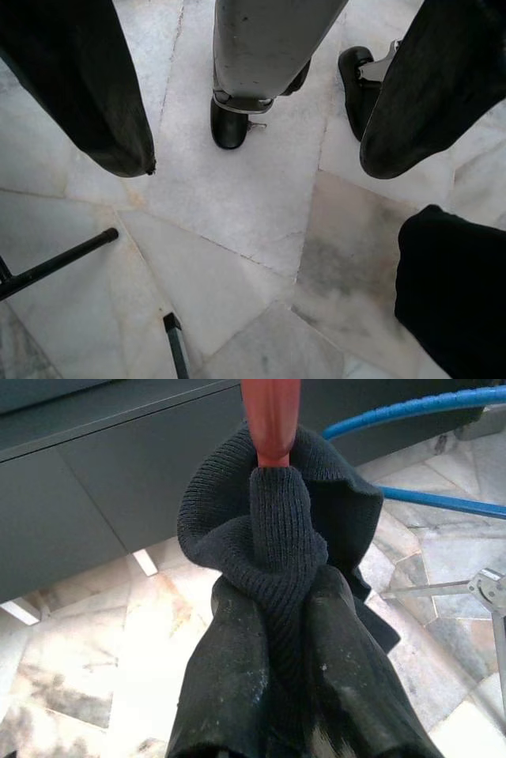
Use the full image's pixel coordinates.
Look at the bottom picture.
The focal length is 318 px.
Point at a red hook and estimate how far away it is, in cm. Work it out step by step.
Location: (270, 414)
Edge pixels: (248, 423), (297, 423)
Span in the image = 297 - 248 = 49 px
Real span ≈ 1.0 cm
Depth = focal length × real span / span in the image = 318 × 1.0 / 49 = 6.5 cm
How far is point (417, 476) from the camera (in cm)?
110.8
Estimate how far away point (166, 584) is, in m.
0.973
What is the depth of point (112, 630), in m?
0.896
